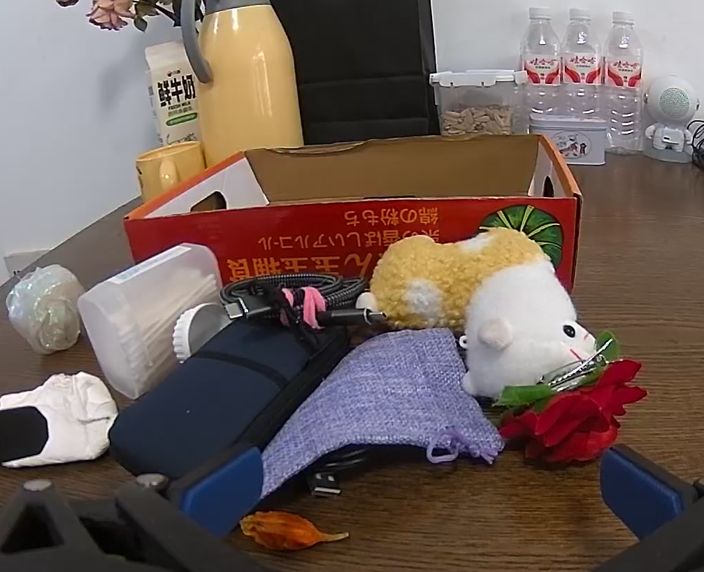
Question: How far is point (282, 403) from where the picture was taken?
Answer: around 234 millimeters

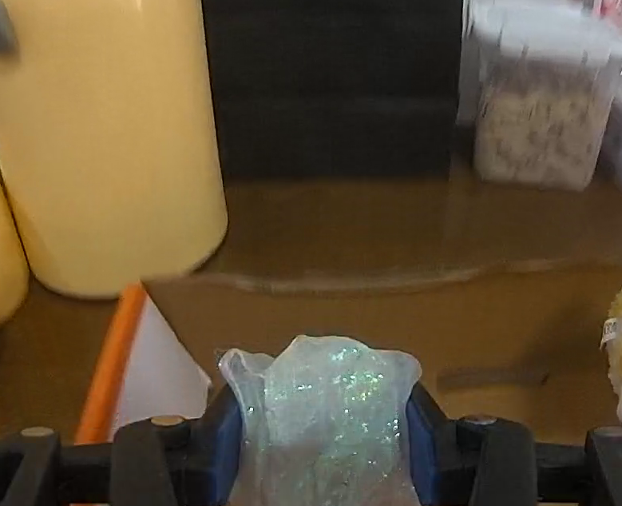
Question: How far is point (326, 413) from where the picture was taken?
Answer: around 128 millimeters

